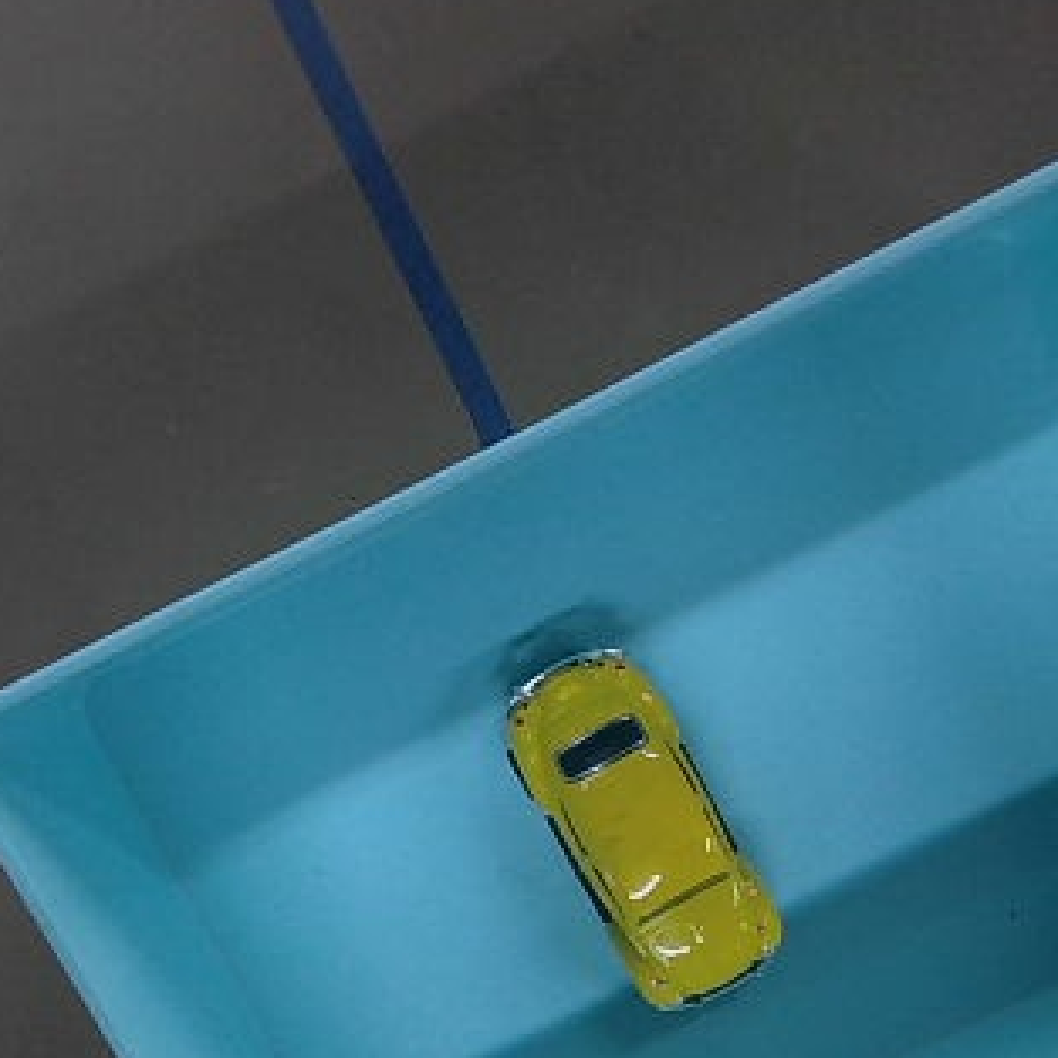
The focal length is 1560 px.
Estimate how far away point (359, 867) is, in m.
0.486
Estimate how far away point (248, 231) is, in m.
0.457
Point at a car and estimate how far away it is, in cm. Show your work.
Location: (603, 762)
Edge pixels: (551, 666), (730, 984)
Apparent size = sqrt((730 - 551)^2 + (984 - 666)^2) = 365 px
Physical size ≈ 10.8 cm
Distance from the camera = focal length * physical size / apparent size = 1560 * 10.8 / 365 = 46.2 cm
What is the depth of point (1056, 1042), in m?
0.477
